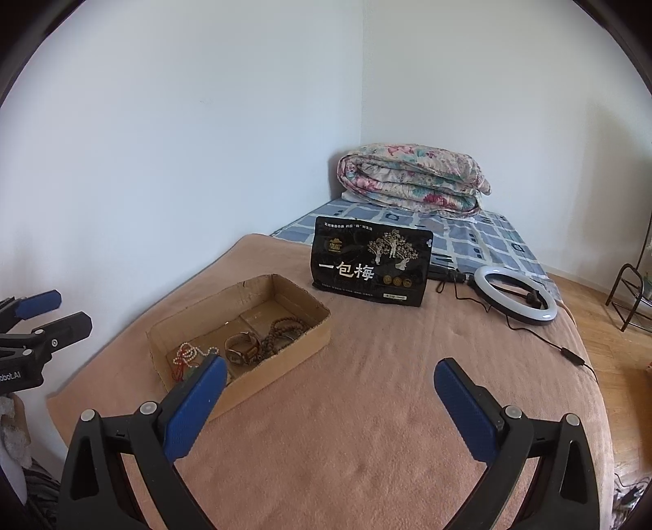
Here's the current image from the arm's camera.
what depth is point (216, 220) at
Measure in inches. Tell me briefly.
Depth: 23.9 inches.
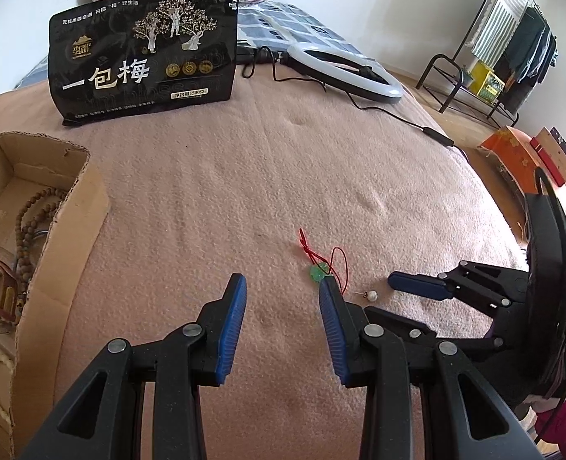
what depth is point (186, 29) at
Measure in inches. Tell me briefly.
Depth: 8.1 inches.
